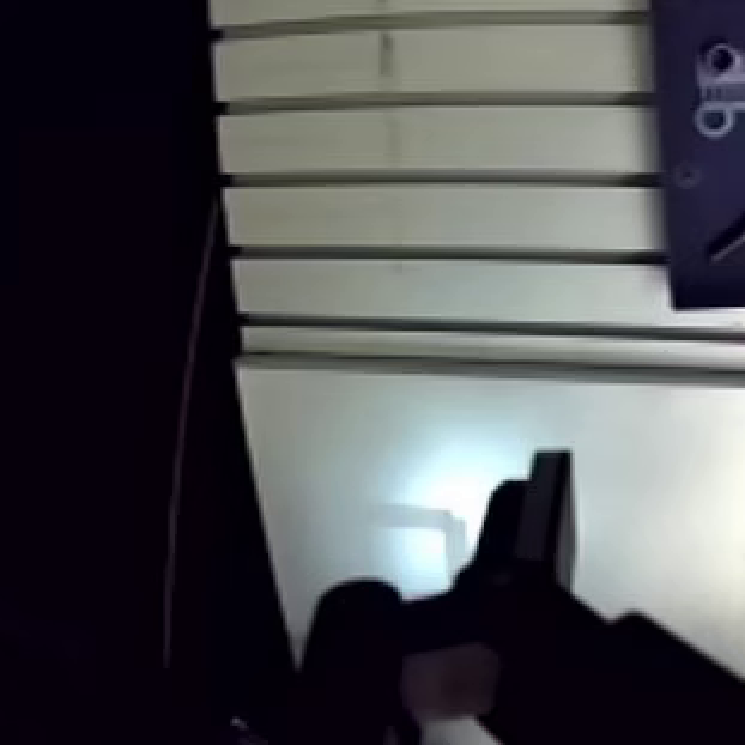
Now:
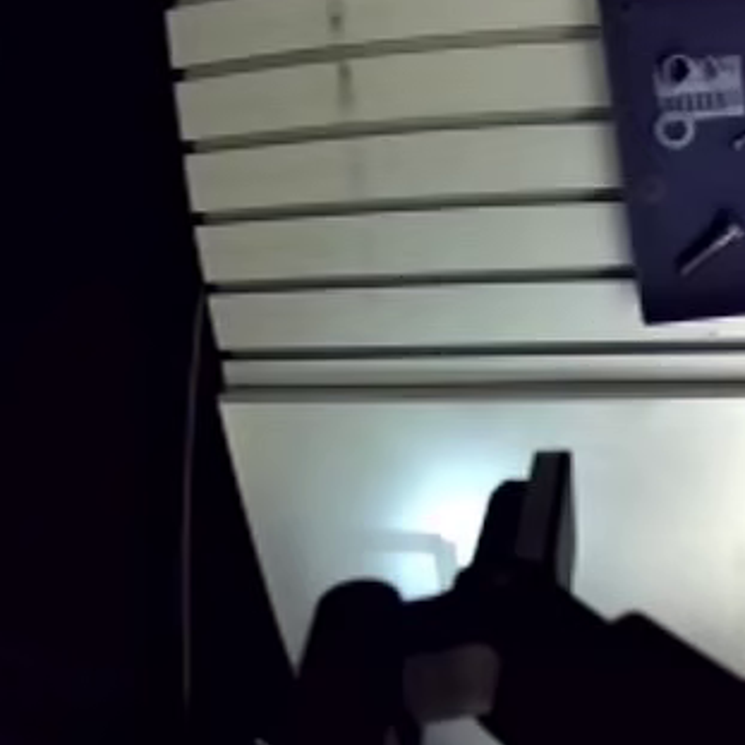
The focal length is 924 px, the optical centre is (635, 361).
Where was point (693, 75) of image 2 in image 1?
[736, 66]
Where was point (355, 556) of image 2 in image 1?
[363, 531]
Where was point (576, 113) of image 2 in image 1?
[618, 97]
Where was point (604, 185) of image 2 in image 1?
[642, 170]
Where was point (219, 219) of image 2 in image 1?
[248, 181]
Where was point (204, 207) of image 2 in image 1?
[233, 169]
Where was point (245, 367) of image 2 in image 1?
[264, 333]
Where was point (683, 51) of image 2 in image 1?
[728, 42]
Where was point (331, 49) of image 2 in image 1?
[375, 17]
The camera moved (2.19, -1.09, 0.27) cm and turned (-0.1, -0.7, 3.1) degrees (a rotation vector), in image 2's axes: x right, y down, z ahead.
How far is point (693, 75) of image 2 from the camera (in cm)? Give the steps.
In image 1: (736, 66)
Lens distortion: too large to triangulate
Estimated depth ~ 51.8 cm
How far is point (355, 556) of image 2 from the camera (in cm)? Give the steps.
In image 1: (363, 531)
Lens distortion: too large to triangulate
Estimated depth ~ 65.9 cm
